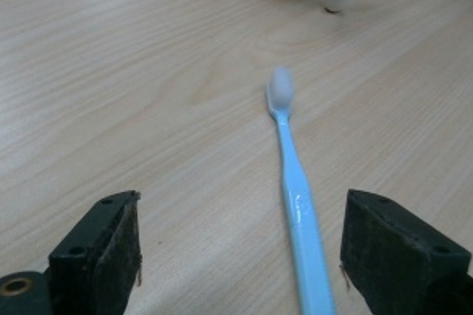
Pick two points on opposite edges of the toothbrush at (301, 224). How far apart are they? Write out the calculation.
True size ≈ 1.3 cm
Opposite edges: (289, 227), (317, 222)
Size in pixels = √((317 - 289)² + (227 - 222)²) = 28 px
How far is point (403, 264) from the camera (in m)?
0.073
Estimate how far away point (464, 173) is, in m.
0.186
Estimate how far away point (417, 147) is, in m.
0.194
